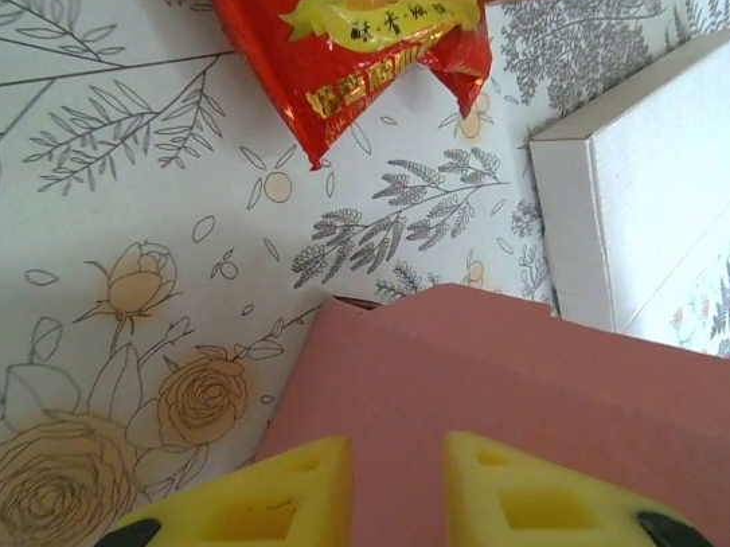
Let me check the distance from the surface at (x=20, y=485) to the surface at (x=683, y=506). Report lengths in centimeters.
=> 13.9 centimeters.
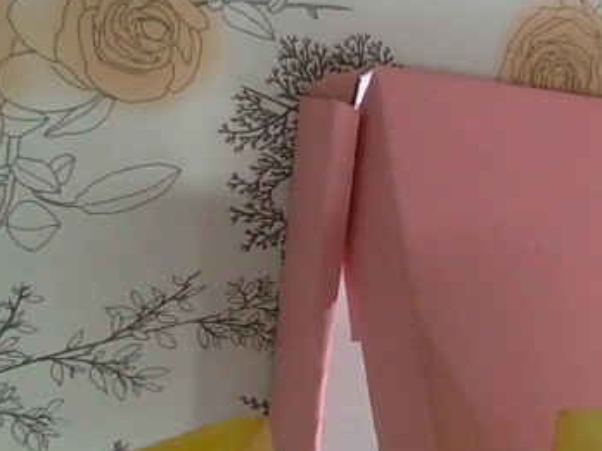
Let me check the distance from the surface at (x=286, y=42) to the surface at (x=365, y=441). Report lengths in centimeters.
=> 10.1 centimeters.
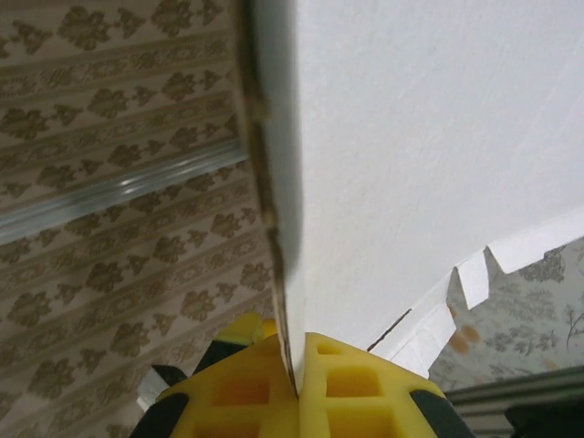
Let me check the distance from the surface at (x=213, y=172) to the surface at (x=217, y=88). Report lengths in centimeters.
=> 21.7 centimeters.
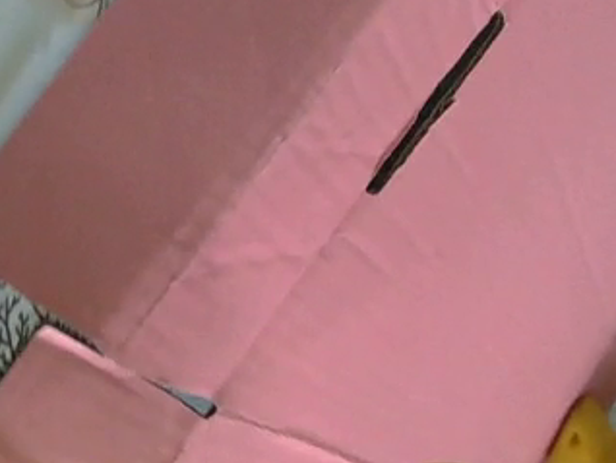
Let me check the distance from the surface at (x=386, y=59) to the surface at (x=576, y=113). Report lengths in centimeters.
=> 8.3 centimeters.
